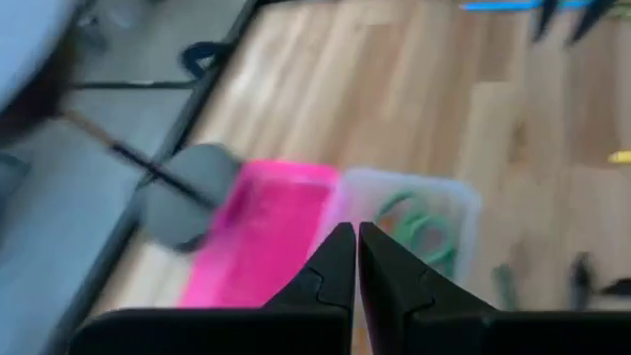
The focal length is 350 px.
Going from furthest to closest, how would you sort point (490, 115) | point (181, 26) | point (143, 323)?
point (181, 26) → point (490, 115) → point (143, 323)

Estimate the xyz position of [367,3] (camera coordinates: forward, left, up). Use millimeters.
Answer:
(560, -85, 281)

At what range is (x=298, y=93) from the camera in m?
0.517

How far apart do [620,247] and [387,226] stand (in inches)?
7.53

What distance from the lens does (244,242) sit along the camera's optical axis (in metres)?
0.410

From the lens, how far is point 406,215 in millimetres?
349

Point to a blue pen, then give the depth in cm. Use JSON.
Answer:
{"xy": [507, 3], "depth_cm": 44.0}

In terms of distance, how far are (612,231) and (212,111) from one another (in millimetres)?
537

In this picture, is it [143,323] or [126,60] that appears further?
[126,60]

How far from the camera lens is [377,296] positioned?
76mm

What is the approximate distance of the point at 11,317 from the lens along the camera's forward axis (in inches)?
75.09

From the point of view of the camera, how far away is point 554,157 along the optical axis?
1.051 ft

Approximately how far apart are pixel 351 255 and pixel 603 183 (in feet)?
1.060

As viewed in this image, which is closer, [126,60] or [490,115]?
[490,115]

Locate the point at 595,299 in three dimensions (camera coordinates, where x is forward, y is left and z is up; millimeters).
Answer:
(255, -215, -94)

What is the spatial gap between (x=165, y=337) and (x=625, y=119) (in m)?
0.417

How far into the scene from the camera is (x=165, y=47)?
2.901 m

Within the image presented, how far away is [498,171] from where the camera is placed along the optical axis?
33.6 centimetres
